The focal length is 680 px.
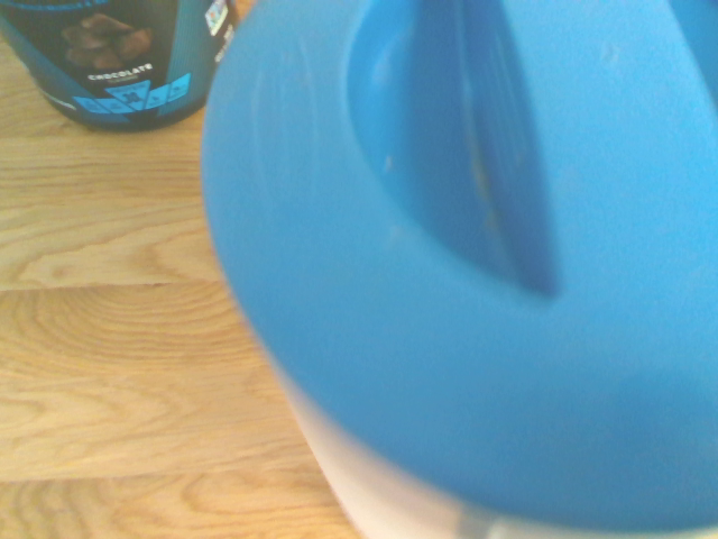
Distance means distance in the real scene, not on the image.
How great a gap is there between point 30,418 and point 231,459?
99mm

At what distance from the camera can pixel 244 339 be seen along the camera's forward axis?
34.0 centimetres

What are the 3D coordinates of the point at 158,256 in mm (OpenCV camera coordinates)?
(-107, -3, 361)

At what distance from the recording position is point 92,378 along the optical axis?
332 millimetres

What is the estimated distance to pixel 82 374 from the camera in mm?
334

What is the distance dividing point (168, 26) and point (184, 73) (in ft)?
0.105

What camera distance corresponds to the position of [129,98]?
36.4 cm

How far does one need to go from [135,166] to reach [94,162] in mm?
23

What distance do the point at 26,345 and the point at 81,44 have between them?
149 mm

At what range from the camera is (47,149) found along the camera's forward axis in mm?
391

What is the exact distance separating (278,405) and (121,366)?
0.080 meters

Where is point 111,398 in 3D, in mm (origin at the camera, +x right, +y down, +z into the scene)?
(-119, 65, 328)

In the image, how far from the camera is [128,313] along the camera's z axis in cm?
34.7

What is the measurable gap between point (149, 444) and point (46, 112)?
0.688ft

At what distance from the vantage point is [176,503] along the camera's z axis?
0.307 metres

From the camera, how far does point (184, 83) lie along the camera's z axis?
1.217 feet

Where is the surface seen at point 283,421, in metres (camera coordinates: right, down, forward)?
(-0.036, 0.075, 0.322)

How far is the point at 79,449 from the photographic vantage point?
318 mm
